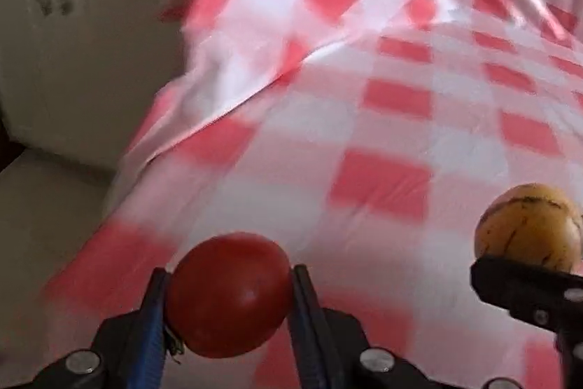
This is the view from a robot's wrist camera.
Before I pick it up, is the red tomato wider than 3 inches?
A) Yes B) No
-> B
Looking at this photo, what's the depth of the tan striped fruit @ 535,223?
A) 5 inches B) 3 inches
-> A
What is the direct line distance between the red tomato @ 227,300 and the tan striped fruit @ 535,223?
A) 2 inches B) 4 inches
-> B
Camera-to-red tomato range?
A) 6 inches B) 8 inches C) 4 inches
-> C
